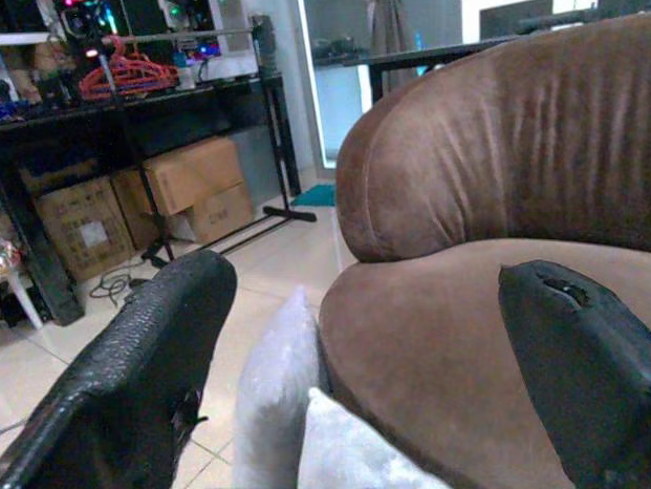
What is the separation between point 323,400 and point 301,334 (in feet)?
0.446

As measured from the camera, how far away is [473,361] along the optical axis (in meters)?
0.482

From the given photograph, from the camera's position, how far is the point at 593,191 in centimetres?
70.6

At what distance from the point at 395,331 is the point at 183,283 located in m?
0.512

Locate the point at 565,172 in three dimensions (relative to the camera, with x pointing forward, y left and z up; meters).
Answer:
(0.725, -0.412, 0.123)

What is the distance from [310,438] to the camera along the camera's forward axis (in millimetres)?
490

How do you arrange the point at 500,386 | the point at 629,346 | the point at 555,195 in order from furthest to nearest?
the point at 555,195
the point at 500,386
the point at 629,346

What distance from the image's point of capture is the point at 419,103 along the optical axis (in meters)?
0.775

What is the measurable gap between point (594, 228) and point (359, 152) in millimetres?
425

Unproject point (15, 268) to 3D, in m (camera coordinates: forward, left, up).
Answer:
(1.404, 1.012, -0.077)

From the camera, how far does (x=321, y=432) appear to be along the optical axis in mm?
481

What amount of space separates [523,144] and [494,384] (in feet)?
1.569

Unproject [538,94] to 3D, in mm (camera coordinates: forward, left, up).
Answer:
(744, -374, 263)

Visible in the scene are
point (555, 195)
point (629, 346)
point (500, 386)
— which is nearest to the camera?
point (629, 346)

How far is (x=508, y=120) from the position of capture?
2.504 ft

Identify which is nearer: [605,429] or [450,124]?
[605,429]

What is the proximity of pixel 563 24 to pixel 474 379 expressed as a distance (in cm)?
104.5

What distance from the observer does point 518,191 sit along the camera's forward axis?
77.2cm

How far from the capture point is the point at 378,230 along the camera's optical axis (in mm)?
752

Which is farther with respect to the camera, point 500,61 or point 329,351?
point 500,61

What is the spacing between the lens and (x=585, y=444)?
72 millimetres

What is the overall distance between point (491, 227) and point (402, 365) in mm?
409

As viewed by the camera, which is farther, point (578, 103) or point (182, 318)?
point (578, 103)
